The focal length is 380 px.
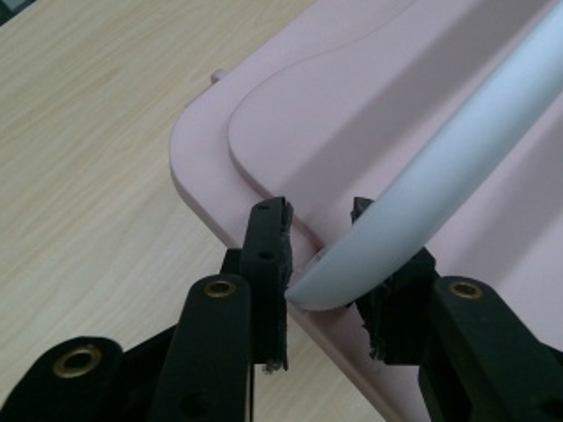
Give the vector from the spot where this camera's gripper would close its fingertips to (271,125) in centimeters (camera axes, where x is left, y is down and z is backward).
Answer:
(1.5, -4.0, -3.3)

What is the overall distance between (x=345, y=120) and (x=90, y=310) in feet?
0.734

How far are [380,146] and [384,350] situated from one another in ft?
0.262

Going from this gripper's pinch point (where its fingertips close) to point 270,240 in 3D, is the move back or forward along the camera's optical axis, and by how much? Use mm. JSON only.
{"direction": "back", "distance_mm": 26}

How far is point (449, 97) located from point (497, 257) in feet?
0.219

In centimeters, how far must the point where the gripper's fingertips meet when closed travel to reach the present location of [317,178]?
2.7

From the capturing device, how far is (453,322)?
6.4 centimetres

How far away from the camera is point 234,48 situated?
321 millimetres

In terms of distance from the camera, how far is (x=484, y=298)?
0.069m

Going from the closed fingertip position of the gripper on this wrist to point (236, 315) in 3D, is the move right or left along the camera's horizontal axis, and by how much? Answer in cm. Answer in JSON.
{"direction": "left", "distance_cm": 1.9}

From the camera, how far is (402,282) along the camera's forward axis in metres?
0.079

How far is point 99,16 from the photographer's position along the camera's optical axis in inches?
13.39

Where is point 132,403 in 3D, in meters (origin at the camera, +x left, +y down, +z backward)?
(0.024, 0.031, -0.062)

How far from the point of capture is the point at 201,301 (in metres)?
0.068

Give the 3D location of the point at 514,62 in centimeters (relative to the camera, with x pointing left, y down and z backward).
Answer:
(-4.1, -2.6, -6.6)

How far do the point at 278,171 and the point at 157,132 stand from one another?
0.199m

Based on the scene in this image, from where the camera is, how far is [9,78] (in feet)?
1.073

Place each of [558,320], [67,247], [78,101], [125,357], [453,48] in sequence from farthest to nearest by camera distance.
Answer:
[78,101], [67,247], [453,48], [558,320], [125,357]

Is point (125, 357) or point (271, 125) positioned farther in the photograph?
point (271, 125)

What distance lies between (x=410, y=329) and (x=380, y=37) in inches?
5.25

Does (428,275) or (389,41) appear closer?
(428,275)

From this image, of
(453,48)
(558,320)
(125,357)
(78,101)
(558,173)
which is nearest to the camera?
(125,357)

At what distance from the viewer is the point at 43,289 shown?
10.75 inches

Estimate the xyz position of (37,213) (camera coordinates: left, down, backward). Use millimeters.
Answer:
(184, 2, -290)

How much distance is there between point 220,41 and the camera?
0.324 m

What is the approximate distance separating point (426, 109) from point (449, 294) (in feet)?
0.322

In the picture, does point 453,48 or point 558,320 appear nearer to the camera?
point 558,320
